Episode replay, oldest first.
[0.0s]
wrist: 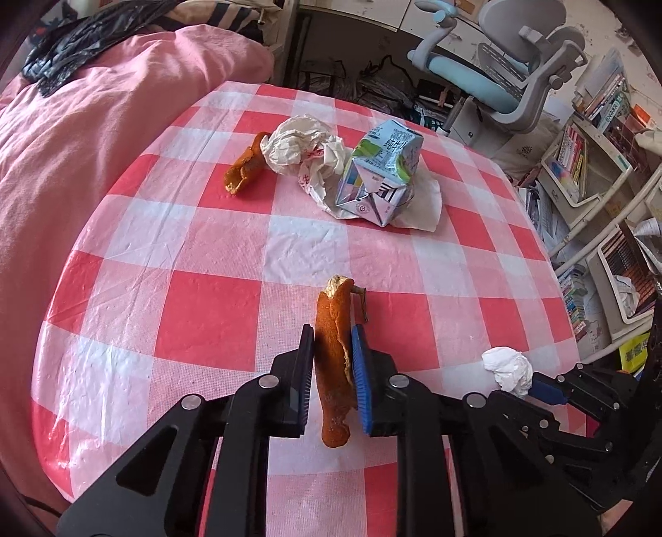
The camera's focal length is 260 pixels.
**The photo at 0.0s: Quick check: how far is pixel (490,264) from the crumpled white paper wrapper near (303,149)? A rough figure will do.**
20 cm.

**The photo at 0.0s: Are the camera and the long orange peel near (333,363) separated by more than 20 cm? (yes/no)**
No.

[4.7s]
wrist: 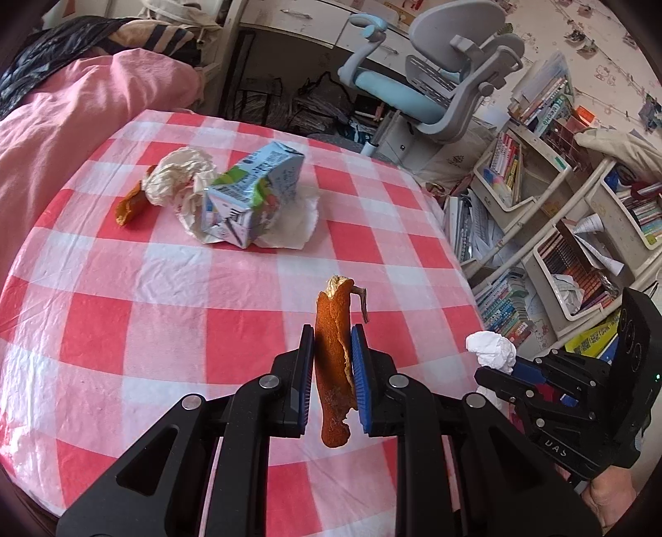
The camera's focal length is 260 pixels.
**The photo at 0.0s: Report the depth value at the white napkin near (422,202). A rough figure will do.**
22 cm.

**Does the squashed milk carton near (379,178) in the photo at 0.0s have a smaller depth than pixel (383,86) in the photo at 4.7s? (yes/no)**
Yes.

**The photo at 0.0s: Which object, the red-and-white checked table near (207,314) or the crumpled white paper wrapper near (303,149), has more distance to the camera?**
The crumpled white paper wrapper.

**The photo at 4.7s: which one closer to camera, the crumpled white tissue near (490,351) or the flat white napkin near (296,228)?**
The crumpled white tissue.

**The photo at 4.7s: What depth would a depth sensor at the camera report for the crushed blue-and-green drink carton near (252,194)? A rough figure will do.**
19 cm.

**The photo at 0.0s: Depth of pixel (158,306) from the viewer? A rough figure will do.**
12 cm.

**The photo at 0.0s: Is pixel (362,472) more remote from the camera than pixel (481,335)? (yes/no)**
No.

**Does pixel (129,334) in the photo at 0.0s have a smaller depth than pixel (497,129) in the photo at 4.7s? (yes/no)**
Yes.

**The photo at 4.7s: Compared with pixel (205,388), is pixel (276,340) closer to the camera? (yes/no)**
No.

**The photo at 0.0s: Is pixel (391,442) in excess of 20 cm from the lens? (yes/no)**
No.

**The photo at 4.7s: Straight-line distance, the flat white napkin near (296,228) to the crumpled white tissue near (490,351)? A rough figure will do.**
20 cm.

